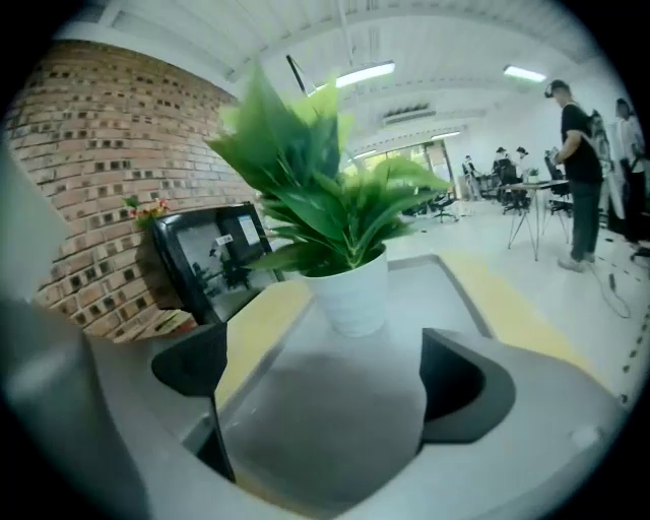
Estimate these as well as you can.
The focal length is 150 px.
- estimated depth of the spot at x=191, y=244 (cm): 33
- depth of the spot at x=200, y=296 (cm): 32
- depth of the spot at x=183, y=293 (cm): 29
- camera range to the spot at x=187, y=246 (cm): 32
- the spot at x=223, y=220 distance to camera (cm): 45
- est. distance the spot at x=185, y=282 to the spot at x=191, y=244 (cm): 11
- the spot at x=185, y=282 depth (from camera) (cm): 29
